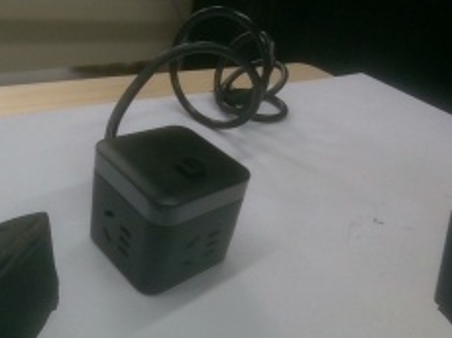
The width across the black cube power strip at (171, 185) works out to 7 cm.
